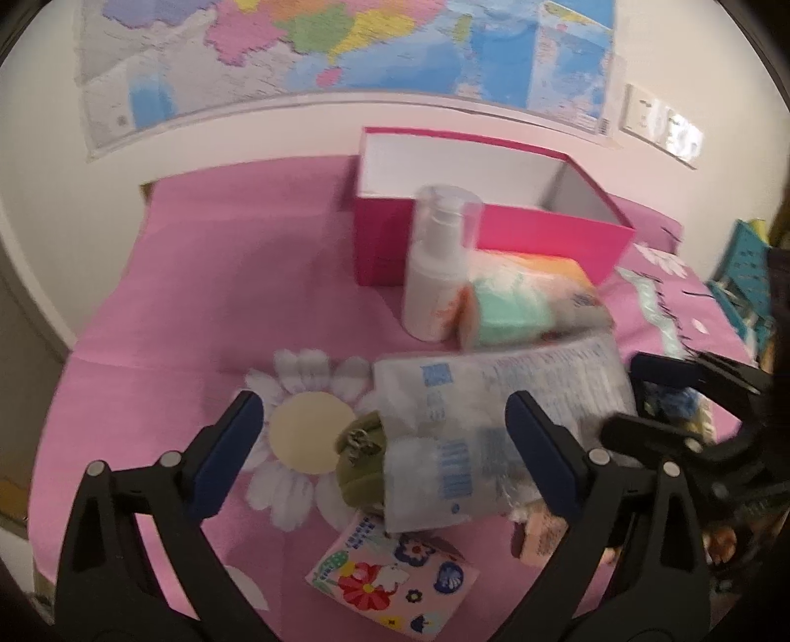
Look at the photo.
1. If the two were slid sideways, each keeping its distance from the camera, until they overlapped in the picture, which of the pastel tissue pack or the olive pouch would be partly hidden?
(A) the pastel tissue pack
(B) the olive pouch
A
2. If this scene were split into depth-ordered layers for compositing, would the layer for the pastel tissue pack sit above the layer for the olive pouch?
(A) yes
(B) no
B
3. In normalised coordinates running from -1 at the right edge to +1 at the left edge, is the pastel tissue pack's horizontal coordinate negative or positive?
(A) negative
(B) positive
A
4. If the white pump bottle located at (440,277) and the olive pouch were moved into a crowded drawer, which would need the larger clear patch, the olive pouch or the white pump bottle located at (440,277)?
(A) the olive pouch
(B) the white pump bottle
B
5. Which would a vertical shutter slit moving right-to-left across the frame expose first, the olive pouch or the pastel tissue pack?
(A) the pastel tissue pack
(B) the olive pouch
A
